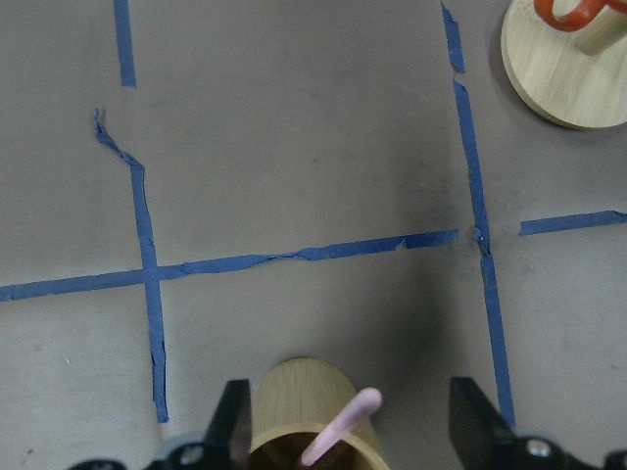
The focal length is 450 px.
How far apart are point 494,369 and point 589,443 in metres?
0.087

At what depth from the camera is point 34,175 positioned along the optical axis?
1.035ft

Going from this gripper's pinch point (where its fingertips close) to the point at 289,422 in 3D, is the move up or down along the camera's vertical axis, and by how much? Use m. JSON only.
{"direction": "down", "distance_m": 0.028}

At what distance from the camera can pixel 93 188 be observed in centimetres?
31.7

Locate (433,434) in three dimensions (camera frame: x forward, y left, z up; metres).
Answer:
(0.318, -0.080, -0.143)

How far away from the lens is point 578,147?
33.3 cm

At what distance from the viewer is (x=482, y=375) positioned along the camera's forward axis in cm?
32.2

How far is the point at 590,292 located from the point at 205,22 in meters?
0.341

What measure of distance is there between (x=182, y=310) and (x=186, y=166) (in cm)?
10.1

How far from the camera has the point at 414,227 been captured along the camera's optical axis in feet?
1.067

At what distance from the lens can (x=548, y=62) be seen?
1.061 ft

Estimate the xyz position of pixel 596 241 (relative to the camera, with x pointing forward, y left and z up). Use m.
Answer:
(0.330, -0.203, -0.007)

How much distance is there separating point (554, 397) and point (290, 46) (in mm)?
316

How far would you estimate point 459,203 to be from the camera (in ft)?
1.074

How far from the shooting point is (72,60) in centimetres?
32.0

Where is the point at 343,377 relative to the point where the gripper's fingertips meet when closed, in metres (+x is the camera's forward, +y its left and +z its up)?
(0.147, -0.005, -0.038)

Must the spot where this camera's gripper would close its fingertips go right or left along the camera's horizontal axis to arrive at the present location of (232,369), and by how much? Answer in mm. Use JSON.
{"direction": "left", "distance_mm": 71}

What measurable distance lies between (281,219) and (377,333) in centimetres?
10.5

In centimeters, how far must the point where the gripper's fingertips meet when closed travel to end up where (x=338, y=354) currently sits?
16.1

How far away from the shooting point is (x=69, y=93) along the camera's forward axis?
31.9cm

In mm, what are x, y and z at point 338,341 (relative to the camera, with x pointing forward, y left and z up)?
(319, -13, -77)

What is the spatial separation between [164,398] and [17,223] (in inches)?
6.24
